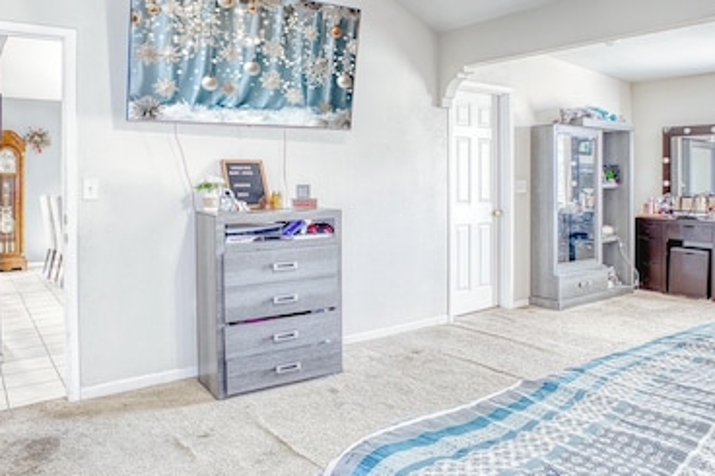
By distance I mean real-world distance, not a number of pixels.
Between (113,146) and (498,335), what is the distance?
2939 mm

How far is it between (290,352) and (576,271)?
311 cm

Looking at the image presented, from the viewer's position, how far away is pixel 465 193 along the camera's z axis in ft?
17.1

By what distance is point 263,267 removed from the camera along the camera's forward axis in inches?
140

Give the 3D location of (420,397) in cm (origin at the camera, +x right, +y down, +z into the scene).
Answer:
(36, 87, 344)

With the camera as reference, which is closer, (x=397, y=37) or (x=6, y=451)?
(x=6, y=451)

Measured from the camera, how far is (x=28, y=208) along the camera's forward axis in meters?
8.99

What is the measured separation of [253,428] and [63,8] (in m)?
2.39

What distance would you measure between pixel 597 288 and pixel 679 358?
4170 millimetres

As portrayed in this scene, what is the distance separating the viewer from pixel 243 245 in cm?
352

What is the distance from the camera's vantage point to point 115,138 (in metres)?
3.56

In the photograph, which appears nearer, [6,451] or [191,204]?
[6,451]

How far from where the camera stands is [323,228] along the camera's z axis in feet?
12.7

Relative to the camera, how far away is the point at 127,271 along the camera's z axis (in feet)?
12.0

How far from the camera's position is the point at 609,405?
1525mm

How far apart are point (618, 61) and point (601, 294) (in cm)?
228

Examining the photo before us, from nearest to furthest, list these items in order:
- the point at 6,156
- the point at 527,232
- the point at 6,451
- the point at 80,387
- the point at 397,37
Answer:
1. the point at 6,451
2. the point at 80,387
3. the point at 397,37
4. the point at 527,232
5. the point at 6,156

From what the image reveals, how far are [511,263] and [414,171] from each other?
55.4 inches

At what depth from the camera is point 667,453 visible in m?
1.26

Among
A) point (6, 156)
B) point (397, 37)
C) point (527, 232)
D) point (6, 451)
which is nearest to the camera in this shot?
point (6, 451)

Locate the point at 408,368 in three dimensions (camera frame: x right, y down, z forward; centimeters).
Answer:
(34, 82, 394)

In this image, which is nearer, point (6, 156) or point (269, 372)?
point (269, 372)

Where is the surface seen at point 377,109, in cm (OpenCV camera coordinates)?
(16, -95, 448)
